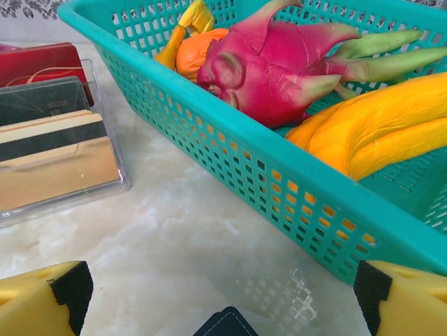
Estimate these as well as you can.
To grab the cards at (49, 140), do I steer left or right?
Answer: left
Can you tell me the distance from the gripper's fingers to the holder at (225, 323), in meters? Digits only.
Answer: 0.076
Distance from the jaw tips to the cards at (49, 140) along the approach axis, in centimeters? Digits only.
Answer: 12.7
